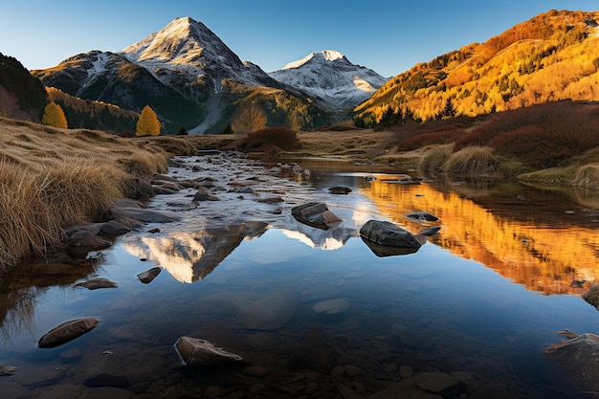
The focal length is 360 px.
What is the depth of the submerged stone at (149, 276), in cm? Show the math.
Opposite edges: (138, 280), (161, 269)
Real size ≈ 32.7 cm
Apparent size = √((161 - 138)² + (280 - 269)²) = 25 px
Distance = focal length · real size / apparent size = 360 · 32.7 / 25 = 470.9 cm
